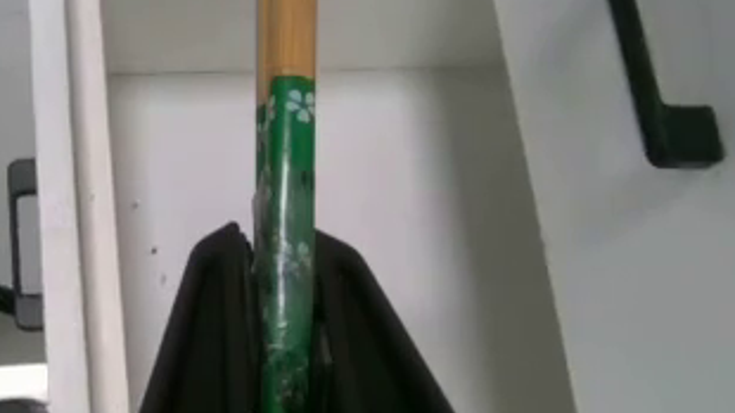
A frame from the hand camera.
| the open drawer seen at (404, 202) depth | 56.6 cm |
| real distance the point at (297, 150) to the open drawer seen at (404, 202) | 45.9 cm |
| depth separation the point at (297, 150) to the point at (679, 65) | 20.2 cm |
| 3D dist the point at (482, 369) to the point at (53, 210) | 32.8 cm |
